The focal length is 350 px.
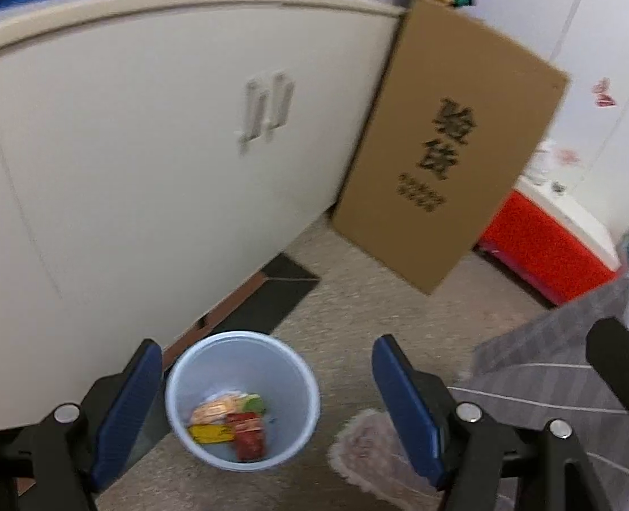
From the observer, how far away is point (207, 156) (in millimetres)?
467

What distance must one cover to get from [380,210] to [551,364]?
0.852m

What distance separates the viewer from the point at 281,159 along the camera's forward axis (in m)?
0.676

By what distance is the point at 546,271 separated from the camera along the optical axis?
1209 mm

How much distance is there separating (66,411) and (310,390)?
0.538 m

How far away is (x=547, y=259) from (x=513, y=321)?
0.285 meters

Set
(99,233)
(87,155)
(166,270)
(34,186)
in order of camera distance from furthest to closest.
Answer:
(166,270)
(99,233)
(87,155)
(34,186)

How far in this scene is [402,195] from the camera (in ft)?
3.346

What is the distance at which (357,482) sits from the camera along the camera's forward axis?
538 millimetres

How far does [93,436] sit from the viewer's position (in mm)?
62

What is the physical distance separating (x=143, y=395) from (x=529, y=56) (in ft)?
3.002

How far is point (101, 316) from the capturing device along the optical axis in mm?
452

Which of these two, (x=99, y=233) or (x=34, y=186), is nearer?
(x=34, y=186)

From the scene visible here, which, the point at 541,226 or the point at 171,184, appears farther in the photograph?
the point at 541,226

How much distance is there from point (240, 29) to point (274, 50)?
89mm

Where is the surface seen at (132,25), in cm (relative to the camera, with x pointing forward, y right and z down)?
(23.6, -15.9, -21.4)

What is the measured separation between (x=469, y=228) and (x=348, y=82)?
1.789ft

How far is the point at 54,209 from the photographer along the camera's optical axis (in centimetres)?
28.0

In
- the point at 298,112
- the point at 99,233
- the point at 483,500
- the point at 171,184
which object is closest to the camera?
the point at 483,500

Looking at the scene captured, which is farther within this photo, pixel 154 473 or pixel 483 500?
pixel 154 473

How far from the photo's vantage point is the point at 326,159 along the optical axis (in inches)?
35.14

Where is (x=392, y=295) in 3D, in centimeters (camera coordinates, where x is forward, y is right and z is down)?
(111.4, 25.6, 13.1)

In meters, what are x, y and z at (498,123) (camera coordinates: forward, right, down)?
(0.750, 0.476, -0.327)
